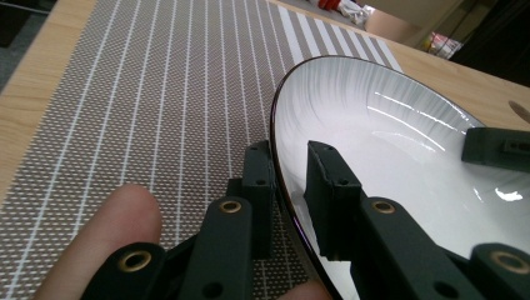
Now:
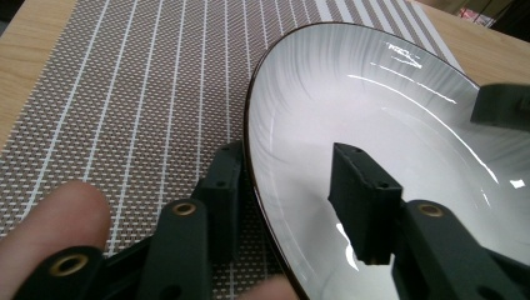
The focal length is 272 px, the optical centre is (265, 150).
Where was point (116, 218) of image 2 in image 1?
hidden
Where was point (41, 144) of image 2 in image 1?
[41, 185]
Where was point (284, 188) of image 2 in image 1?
hidden
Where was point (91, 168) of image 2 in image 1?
[85, 205]
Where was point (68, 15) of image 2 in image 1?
[64, 65]
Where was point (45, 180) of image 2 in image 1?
[45, 218]
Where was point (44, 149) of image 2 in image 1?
[43, 190]
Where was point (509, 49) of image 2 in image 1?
[464, 79]
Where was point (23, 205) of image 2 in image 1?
[25, 241]
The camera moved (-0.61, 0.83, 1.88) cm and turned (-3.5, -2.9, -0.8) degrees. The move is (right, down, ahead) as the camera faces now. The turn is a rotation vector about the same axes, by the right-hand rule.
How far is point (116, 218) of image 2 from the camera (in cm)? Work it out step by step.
Same point in image 1: hidden, so can't triangulate
Depth by eye ≈ 9.0 cm
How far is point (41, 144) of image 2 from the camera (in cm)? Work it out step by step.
Same point in image 1: (41, 185)
Lens distortion: small
With the camera's turn undone = (41, 185) rotated by (3.5, 2.9, 0.8) degrees = (64, 164)
Parallax in x = 64 − 41 = 23 px
Pixels from centre = 64 − 265 = -201 px
Depth = (focal length × move right − pixels from centre × move ahead) ÷ parallax = (272 × (-0.61) − (-201) × 1.88) ÷ 23 = (-165.92 − (-377.88)) ÷ 23 = 211.96 ÷ 23 = 9.2 cm
